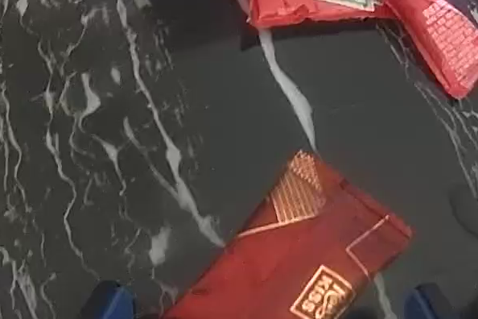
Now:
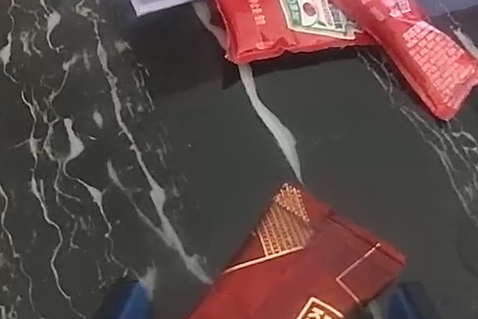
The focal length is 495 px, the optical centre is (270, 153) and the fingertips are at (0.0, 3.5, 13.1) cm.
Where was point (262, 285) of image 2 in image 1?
[274, 251]
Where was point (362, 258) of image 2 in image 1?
[371, 230]
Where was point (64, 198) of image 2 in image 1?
[79, 154]
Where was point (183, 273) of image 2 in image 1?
[195, 235]
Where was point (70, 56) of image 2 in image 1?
[89, 10]
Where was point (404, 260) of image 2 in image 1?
[410, 234]
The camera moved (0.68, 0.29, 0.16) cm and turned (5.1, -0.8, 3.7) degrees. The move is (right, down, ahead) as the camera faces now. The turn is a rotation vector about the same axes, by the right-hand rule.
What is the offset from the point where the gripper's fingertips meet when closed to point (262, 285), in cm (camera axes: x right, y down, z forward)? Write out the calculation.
In image 1: (274, 251)
Lens distortion: small
Without the rotation = (274, 251) rotated by (-5.1, 0.8, -3.7) degrees = (289, 297)
Parallax in x = 289 - 262 = 27 px
Pixels from centre = 289 - 270 = 19 px
Depth = (focal length * move right - pixels from centre * move ahead) / parallax = (495 * 0.68 - 19 * 0.16) / 27 = (336.6 - 3.04) / 27 = 333.56 / 27 = 12.4 cm
Right of the camera = (x - centre x) * depth / focal length = (262 - 270) * 12.4 / 495 = -0.2 cm
Down from the camera = (y - centre y) * depth / focal length = (285 - 153) * 12.4 / 495 = 3.3 cm
From the fingertips = (right, down, depth) - fingertips = (-0.2, 3.3, 12.4) - (0.0, 3.5, 13.1) = (-0.2, -0.2, -0.7) cm
Between the fingers? yes
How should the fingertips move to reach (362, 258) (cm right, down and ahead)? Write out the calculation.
In image 1: (371, 230)
Lens distortion: small
Without the rotation = (371, 230) rotated by (-5.1, 0.8, -3.7) degrees = (386, 269)
Parallax in x = 386 - 362 = 24 px
Pixels from centre = 386 - 270 = 116 px
Depth = (focal length * move right - pixels from centre * move ahead) / parallax = (495 * 0.68 - 116 * 0.16) / 24 = (336.6 - 18.56) / 24 = 318.04 / 24 = 13.3 cm
Right of the camera = (x - centre x) * depth / focal length = (362 - 270) * 13.3 / 495 = 2.5 cm
Down from the camera = (y - centre y) * depth / focal length = (258 - 153) * 13.3 / 495 = 2.8 cm
From the fingertips = (right, down, depth) - fingertips = (2.5, 2.8, 13.3) - (0.0, 3.5, 13.1) = (2.5, -0.7, 0.2) cm
Between the fingers? maybe
